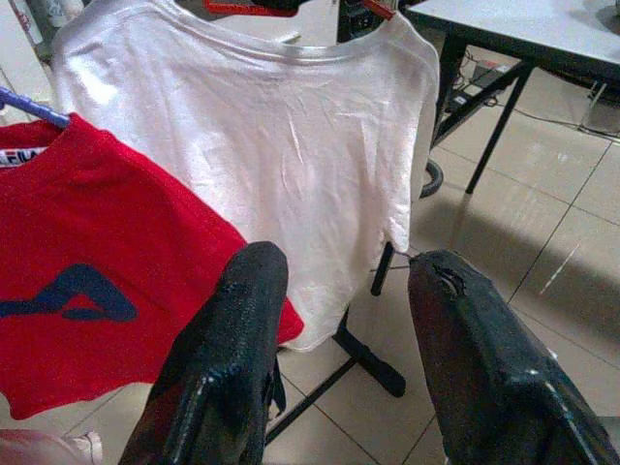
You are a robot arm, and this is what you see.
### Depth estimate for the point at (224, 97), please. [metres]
approximately 0.372 metres

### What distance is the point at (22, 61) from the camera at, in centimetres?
approximately 75.9 centimetres

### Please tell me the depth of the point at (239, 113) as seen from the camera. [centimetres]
approximately 38.6 centimetres

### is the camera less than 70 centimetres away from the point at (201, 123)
yes

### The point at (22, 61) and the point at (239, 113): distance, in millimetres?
approximately 653 millimetres

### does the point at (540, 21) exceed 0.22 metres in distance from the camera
yes

